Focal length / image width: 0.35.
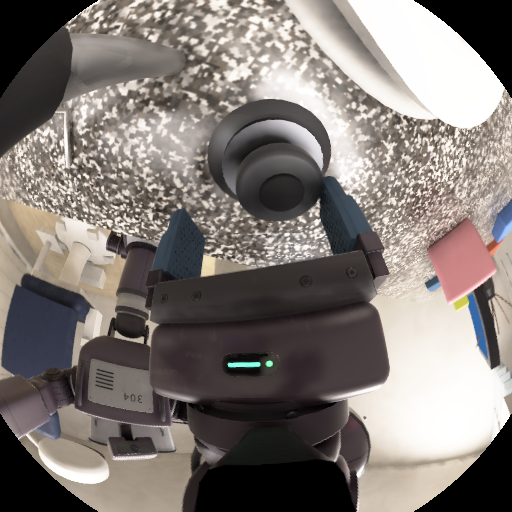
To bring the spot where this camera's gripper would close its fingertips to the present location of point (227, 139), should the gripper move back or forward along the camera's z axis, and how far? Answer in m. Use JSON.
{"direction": "back", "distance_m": 0.020}

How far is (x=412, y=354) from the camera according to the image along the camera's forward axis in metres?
1.33

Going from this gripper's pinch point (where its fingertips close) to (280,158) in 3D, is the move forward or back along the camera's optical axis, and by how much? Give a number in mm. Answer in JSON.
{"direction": "back", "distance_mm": 42}

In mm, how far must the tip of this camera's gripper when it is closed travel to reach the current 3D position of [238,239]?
87

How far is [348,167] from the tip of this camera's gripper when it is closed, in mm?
96

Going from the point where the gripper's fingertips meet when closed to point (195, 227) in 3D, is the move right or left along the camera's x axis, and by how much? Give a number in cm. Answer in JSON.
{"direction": "left", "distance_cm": 4.6}

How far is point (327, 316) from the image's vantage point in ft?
0.18

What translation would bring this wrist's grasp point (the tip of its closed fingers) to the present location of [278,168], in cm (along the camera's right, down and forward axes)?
(1.3, -1.5, -3.7)

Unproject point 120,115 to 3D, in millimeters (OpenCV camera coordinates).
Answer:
(-98, -102, 76)

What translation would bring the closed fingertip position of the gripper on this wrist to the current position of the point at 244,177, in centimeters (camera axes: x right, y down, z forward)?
(-0.6, -1.1, -3.3)

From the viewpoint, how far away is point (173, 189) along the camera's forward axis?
0.469 ft

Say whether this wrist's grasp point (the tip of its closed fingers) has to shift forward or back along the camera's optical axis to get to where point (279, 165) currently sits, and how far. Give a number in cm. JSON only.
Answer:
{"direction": "back", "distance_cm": 3.8}

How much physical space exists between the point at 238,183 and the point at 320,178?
49 mm

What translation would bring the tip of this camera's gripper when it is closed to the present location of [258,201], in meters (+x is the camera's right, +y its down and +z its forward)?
(0.002, -0.001, -0.017)

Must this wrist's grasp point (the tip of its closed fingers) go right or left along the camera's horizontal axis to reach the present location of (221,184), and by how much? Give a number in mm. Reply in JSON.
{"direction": "left", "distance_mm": 29}

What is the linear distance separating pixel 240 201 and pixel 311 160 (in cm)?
5.0

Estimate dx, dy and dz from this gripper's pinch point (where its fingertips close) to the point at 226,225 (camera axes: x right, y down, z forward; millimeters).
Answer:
(-31, 1, 62)

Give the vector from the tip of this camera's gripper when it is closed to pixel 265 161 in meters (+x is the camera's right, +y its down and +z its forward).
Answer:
(0.006, -0.017, -0.041)

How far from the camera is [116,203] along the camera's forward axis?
0.466ft

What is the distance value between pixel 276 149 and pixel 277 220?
52mm
